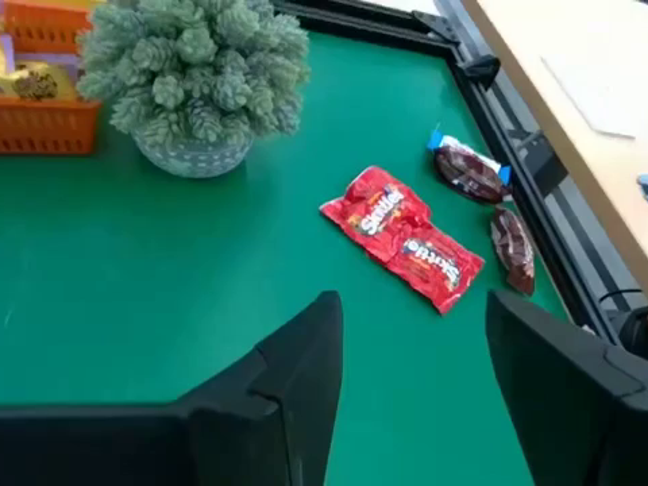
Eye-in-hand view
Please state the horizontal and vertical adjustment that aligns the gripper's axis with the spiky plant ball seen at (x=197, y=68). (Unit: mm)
116 millimeters to the left, 60 millimeters up.

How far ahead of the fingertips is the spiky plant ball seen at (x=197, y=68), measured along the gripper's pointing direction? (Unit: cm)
Approximately 19.2 centimeters.

